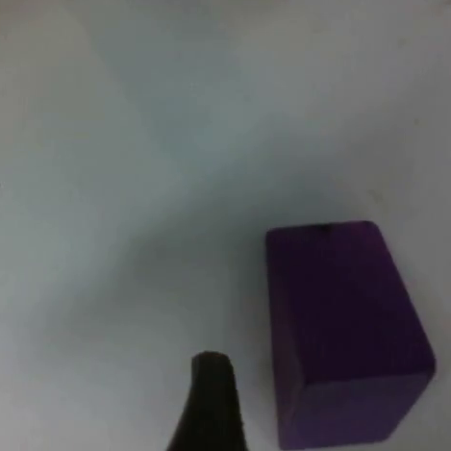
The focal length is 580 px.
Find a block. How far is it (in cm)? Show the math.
Pixel: (343, 336)
Edges: (271, 339), (423, 328)
Span in the image = √((423 − 271)² + (339 − 328)²) = 152 px
Real span ≈ 3.4 cm
Depth = focal length × real span / span in the image = 580 × 3.4 / 152 = 13.0 cm
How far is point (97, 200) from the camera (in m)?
0.148
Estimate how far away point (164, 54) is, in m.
0.147
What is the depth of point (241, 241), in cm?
15.1
